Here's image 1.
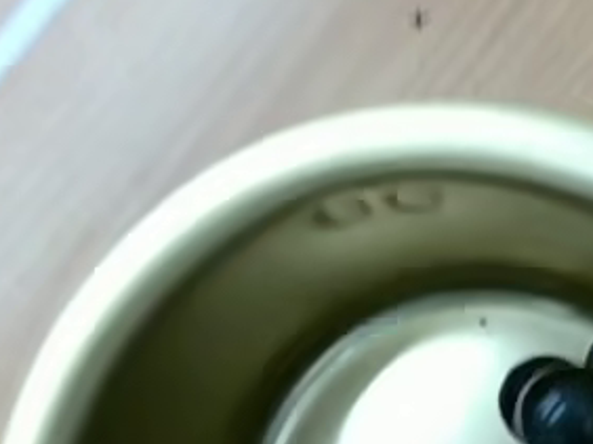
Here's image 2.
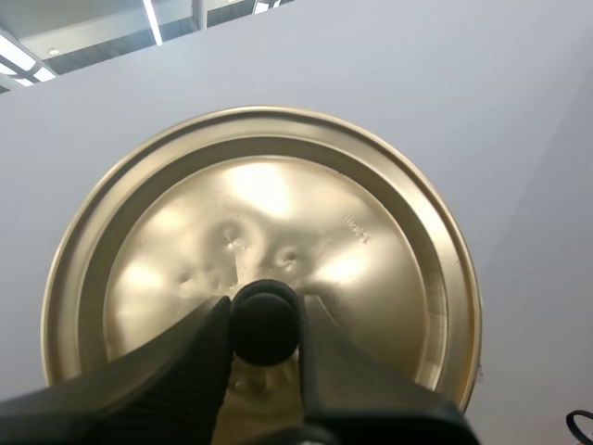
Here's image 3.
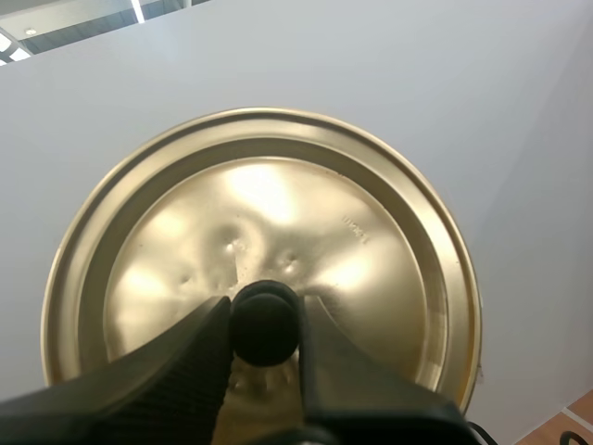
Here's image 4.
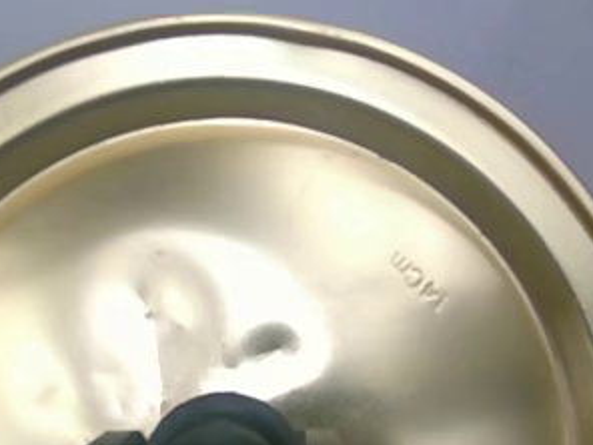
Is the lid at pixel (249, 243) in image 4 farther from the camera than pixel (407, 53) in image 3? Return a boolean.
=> False
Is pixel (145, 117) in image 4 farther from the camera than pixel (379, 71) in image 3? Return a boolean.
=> False
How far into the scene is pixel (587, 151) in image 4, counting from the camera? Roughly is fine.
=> 45 centimetres
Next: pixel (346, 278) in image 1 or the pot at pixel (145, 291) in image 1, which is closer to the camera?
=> The pot at pixel (145, 291) in image 1
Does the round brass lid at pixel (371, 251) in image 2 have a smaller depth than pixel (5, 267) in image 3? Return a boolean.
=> True
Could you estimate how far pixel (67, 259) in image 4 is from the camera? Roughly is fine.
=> 15 centimetres
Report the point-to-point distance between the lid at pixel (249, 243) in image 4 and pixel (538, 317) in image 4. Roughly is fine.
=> 6 centimetres
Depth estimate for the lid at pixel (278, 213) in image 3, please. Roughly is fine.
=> 15 centimetres
